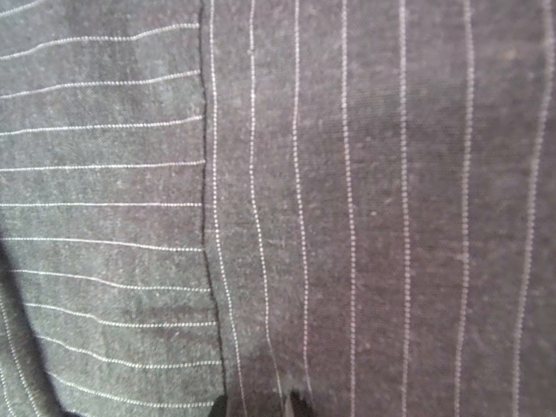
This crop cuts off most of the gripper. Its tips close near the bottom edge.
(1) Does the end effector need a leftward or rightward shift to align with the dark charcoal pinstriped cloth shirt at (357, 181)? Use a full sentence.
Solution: In this image, the dark charcoal pinstriped cloth shirt at (357, 181) sits on the gripper's right.
